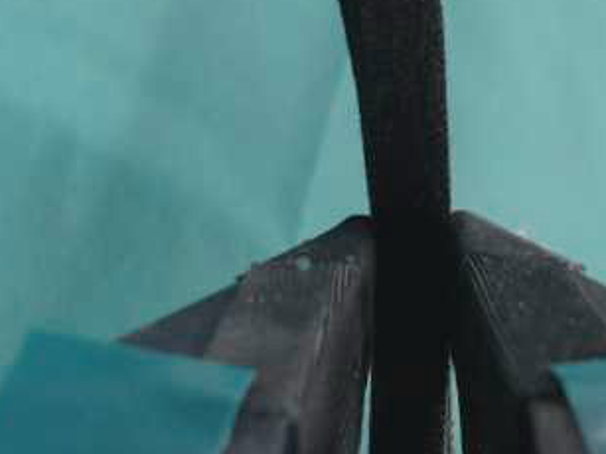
Prompt: Could you estimate how far the point at (320, 36) is from the camera (cm)?
Response: 46.3 centimetres.

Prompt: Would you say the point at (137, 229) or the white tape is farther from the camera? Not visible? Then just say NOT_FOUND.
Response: NOT_FOUND

Prompt: Work out whether the point at (472, 18) or the Velcro is the more distant one. Not visible? Then just say NOT_FOUND.
Response: The point at (472, 18).

Prompt: Could you estimate how far the point at (156, 218) is from the camera (cm)?
Response: 38.4 centimetres.

